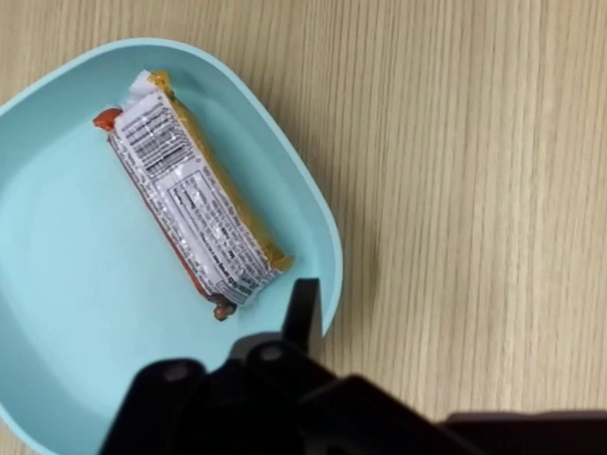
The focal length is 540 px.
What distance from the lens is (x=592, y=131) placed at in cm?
26.6

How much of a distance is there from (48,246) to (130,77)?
0.100m

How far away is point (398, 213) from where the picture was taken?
0.279 metres

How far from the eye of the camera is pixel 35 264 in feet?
0.999

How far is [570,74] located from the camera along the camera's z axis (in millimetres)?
270

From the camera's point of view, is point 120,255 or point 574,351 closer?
point 574,351

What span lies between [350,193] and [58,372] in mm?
179

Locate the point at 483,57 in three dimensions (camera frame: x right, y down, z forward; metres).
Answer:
(0.095, -0.090, 0.278)

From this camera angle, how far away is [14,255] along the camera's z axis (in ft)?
1.005

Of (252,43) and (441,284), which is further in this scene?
(252,43)

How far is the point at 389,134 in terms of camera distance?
11.12 inches

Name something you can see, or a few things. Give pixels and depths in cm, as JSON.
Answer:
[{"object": "light-blue dish", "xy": [71, 265], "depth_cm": 30.2}]

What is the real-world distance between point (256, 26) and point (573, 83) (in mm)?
171

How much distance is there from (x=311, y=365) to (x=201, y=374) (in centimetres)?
2.1

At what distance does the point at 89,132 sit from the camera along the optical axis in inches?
11.99

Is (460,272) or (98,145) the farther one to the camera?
(98,145)

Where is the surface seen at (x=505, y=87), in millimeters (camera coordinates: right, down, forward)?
(106, -74, 275)

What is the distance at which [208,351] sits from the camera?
28.7 cm
